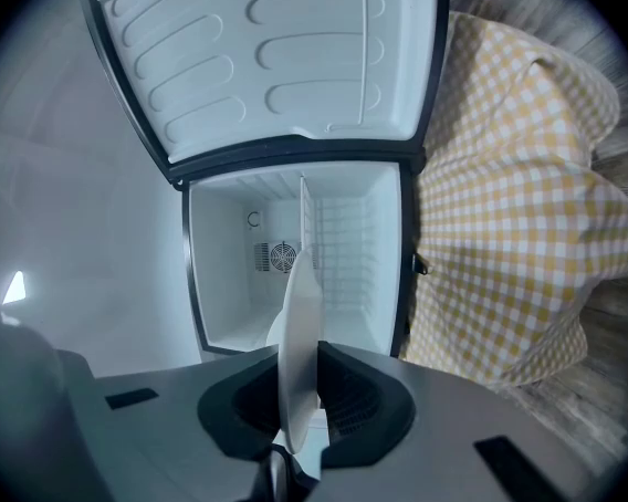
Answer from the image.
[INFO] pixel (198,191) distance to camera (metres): 0.311
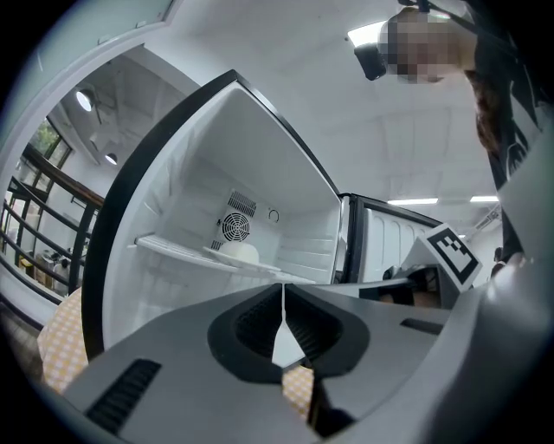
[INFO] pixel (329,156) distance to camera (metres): 2.747
